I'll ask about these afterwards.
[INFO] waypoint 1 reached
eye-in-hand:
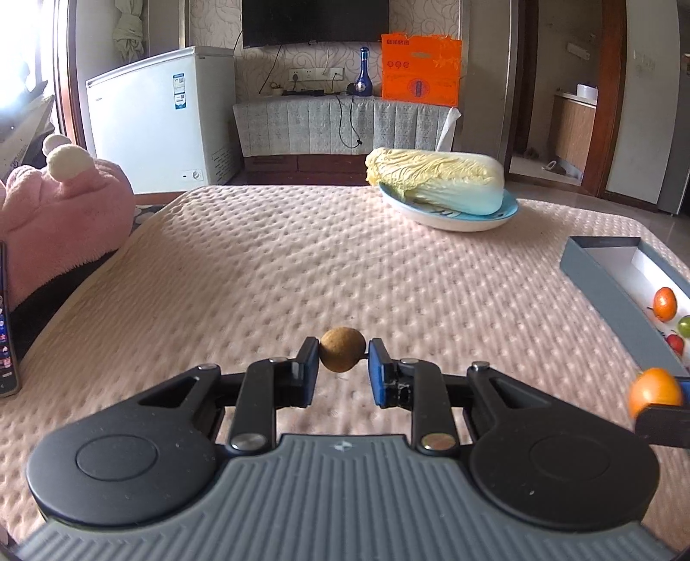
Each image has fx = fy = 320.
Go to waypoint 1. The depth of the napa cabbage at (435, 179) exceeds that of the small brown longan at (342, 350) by 26 cm.
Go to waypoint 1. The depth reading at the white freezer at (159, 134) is 145 cm.
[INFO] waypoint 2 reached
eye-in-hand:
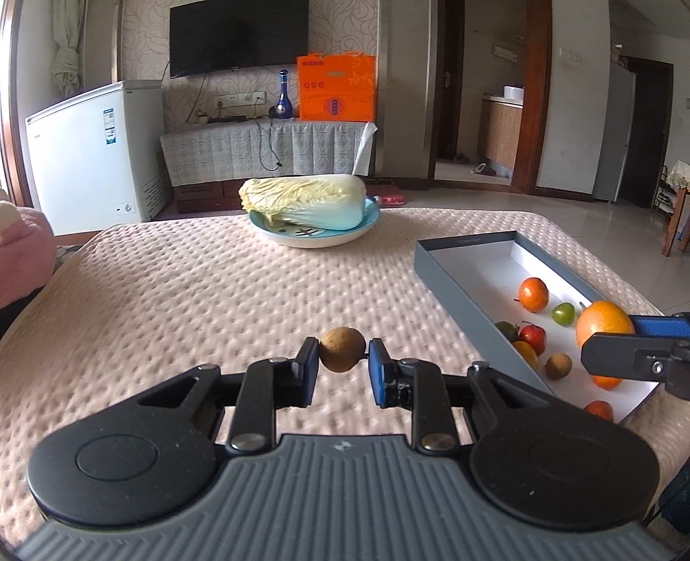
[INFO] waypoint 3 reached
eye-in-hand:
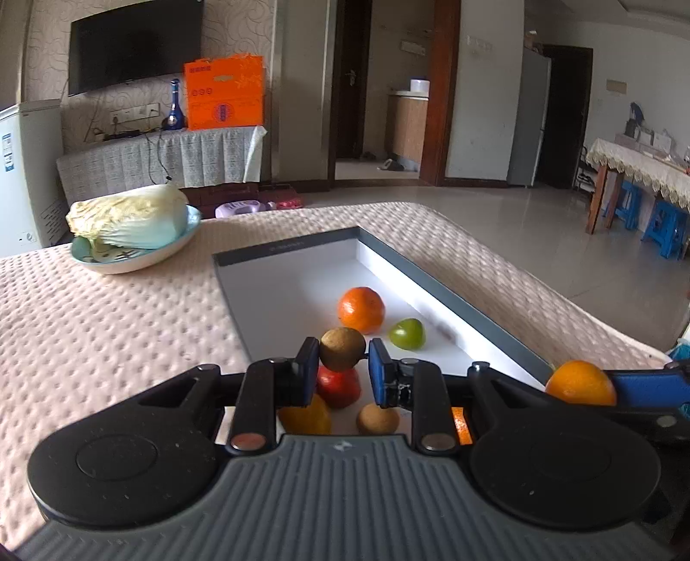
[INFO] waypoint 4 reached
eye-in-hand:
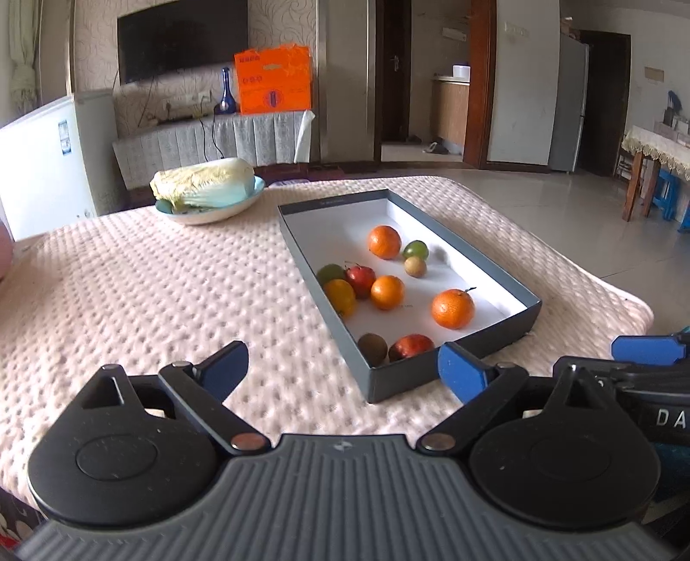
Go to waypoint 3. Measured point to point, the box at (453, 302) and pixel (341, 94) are 343 cm apart.
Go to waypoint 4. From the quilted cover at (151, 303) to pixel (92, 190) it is 172 cm.
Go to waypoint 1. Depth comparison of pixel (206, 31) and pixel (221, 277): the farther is pixel (206, 31).
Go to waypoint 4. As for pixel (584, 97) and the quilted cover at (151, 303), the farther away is pixel (584, 97).
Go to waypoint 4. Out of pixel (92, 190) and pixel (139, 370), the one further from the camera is pixel (92, 190).
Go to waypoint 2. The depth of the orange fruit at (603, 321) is 11 cm.
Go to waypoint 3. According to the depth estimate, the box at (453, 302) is 26 cm from the camera.
